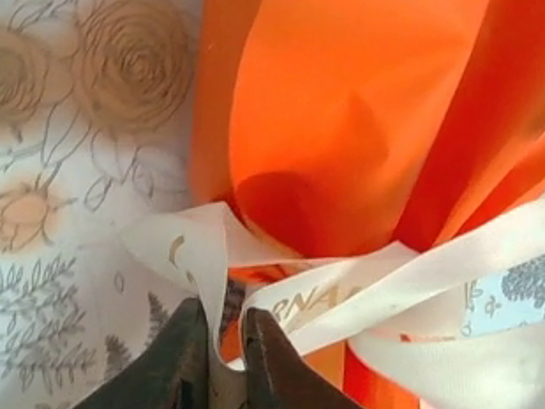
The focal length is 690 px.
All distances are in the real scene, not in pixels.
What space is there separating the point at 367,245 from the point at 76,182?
0.087 metres

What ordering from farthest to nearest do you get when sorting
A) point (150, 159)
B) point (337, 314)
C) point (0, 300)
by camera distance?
1. point (150, 159)
2. point (0, 300)
3. point (337, 314)

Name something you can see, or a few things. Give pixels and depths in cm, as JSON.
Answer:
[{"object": "paper", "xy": [440, 0], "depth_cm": 15.2}, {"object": "ribbon", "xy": [492, 247], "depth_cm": 17.3}]

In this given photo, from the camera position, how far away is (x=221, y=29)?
0.496ft

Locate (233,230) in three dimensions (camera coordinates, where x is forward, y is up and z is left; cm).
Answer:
(17.5, -0.7, 1.0)

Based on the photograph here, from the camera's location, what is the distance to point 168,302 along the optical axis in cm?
22.9

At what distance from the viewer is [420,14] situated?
0.152 metres

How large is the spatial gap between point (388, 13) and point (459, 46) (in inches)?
0.90

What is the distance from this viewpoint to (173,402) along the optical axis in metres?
0.089

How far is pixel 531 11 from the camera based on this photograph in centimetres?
23.8

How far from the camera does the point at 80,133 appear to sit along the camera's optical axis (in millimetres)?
200

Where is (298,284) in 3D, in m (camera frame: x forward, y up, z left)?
(0.169, -0.020, -0.006)

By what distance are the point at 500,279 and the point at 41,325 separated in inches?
9.03

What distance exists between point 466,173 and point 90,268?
0.121 meters

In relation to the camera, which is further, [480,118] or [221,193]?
[480,118]

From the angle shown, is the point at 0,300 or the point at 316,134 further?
the point at 0,300

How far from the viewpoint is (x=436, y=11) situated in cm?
15.3

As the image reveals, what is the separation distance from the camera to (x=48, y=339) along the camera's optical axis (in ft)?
0.673
